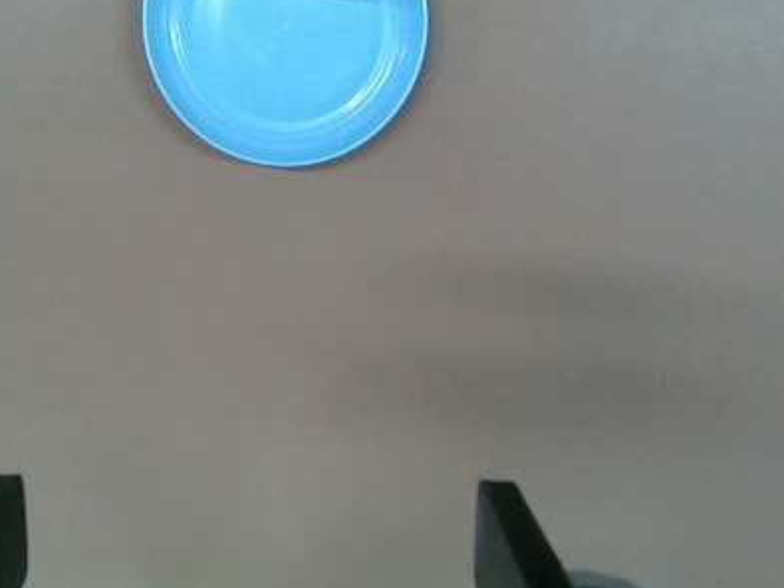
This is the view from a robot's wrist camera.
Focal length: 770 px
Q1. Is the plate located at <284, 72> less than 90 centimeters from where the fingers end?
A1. yep

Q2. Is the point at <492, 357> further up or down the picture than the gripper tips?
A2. up

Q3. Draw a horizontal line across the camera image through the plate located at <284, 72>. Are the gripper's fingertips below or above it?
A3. below

